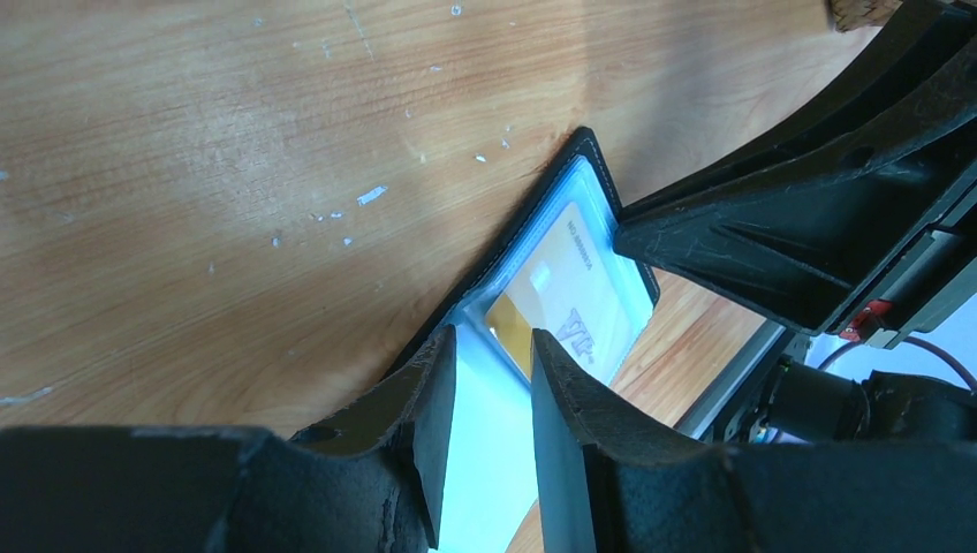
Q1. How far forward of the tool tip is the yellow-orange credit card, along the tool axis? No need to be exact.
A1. 3 cm

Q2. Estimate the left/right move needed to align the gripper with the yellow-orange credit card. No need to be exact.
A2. Right: 2 cm

